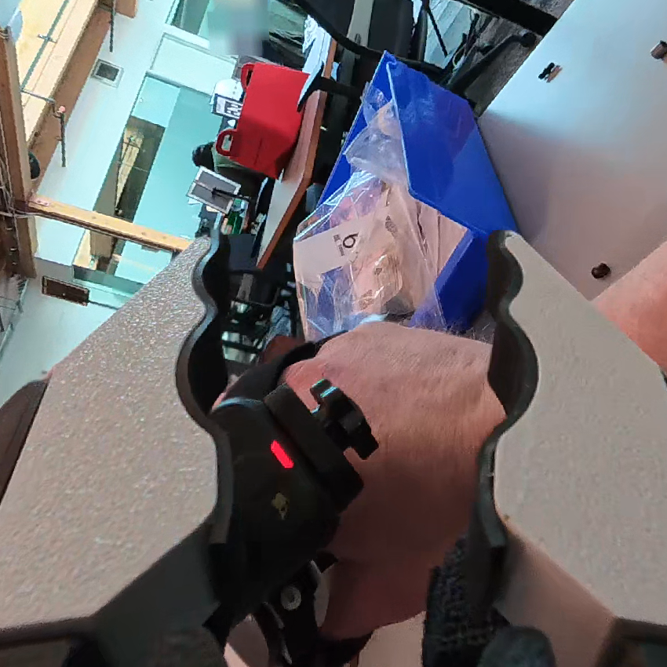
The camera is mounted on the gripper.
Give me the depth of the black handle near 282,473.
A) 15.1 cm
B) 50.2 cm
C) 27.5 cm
A
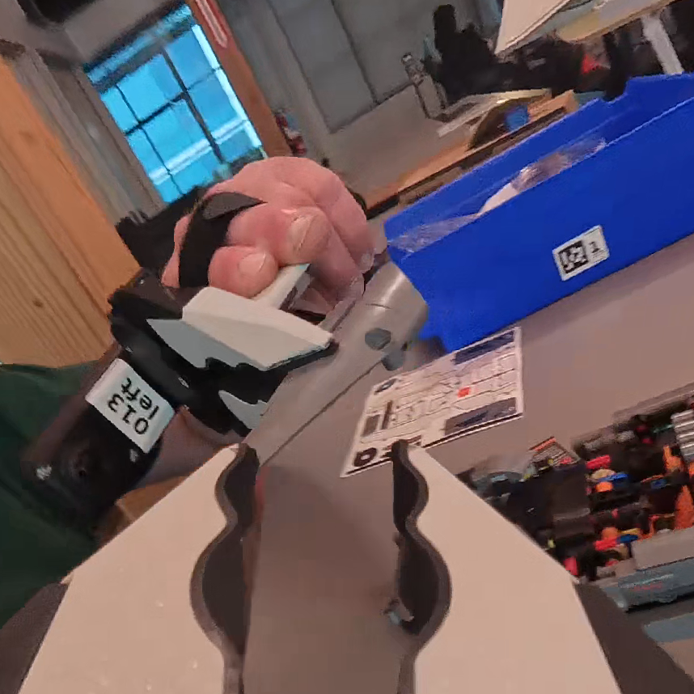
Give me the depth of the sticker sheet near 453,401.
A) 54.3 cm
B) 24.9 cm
A
